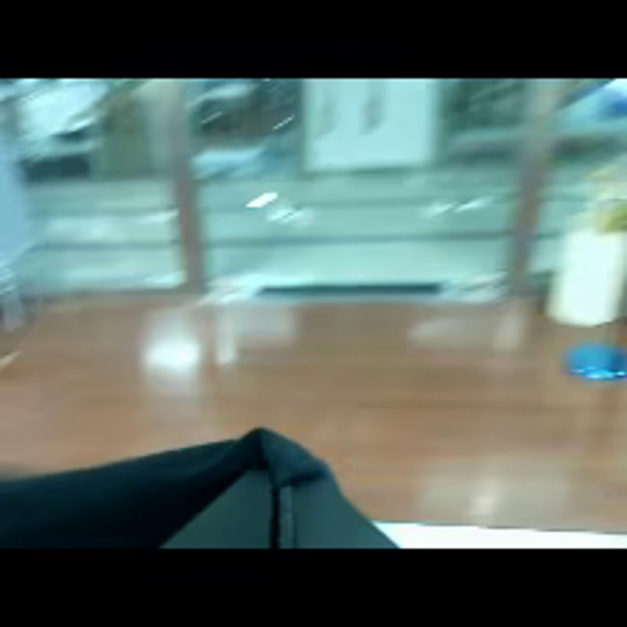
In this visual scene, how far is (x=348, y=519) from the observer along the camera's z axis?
145 millimetres

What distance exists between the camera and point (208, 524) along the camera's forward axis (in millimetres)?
141
